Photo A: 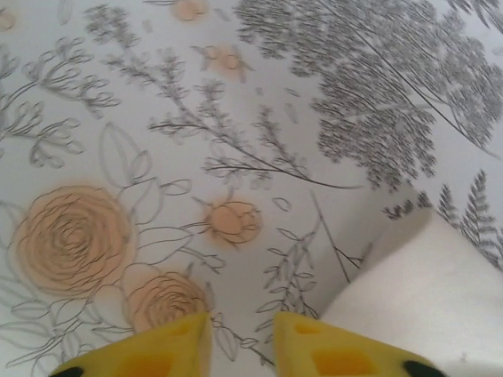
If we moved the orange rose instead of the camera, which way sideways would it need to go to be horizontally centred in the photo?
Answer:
Right
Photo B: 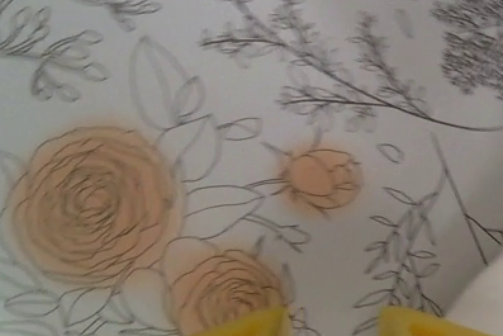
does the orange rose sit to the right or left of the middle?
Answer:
Left
